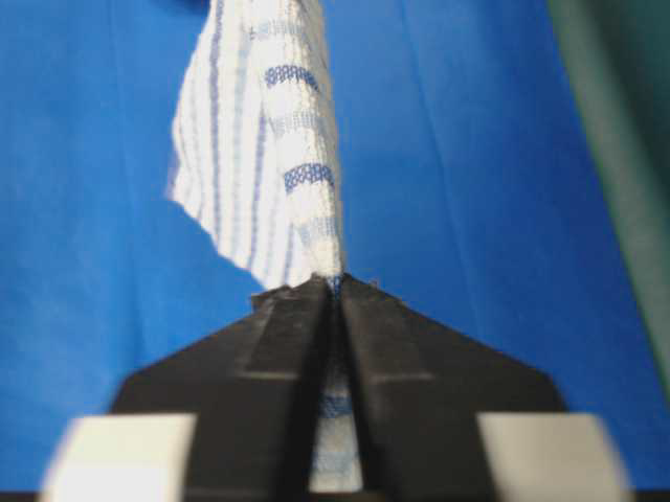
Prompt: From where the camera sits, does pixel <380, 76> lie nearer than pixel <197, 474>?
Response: No

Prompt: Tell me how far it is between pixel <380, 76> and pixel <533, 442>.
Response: 60.9cm

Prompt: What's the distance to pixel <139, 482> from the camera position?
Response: 7.7cm

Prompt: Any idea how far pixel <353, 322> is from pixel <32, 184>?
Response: 52.1cm

